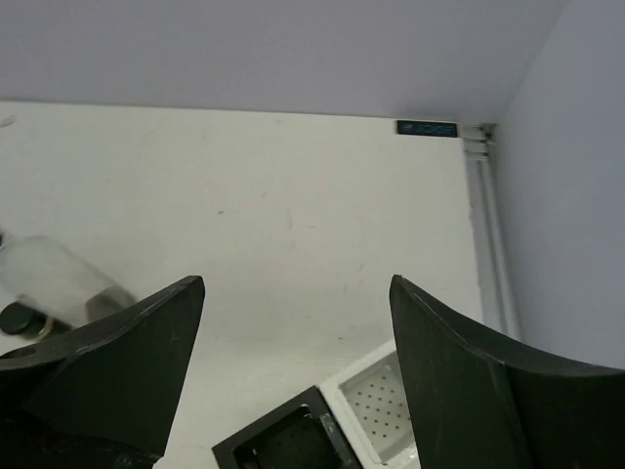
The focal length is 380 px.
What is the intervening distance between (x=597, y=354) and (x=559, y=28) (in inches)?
16.40

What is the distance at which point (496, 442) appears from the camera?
6.5 cm

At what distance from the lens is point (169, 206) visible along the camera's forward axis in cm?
61.1

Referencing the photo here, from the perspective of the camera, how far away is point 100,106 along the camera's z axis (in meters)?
0.720

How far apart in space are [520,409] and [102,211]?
670 mm

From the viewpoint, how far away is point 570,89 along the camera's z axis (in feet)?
1.539

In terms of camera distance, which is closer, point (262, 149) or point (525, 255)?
point (525, 255)

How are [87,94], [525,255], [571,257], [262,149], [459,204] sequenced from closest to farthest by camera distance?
1. [571,257]
2. [525,255]
3. [459,204]
4. [262,149]
5. [87,94]

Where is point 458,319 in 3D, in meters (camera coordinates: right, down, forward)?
(0.038, 0.020, 0.099)

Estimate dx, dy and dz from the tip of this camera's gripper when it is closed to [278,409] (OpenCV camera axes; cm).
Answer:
(-2.5, 13.9, 20.0)

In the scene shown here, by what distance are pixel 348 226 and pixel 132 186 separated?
0.363m

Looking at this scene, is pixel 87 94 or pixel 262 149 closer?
pixel 262 149

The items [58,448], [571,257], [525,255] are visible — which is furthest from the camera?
[525,255]

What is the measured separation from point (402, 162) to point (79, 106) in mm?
615

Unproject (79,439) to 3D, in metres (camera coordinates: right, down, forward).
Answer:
(-0.044, 0.037, 0.071)

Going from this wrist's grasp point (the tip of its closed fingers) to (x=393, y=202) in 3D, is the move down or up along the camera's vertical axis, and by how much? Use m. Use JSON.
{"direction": "up", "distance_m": 0.076}

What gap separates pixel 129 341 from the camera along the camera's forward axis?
0.088 meters

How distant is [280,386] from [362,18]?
512 mm

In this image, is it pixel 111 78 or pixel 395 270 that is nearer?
pixel 395 270

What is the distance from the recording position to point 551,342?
18.46 inches

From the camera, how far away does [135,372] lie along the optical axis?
3.60 inches

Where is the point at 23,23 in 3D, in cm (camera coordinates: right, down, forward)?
(-45.0, -33.7, 59.1)

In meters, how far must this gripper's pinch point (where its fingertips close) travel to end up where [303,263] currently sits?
0.410

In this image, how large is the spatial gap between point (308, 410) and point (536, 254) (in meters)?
0.376

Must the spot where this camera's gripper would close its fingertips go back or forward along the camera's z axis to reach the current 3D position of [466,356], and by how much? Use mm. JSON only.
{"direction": "back", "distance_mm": 74}

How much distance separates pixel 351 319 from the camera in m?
0.519

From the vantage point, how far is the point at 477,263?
0.555 metres
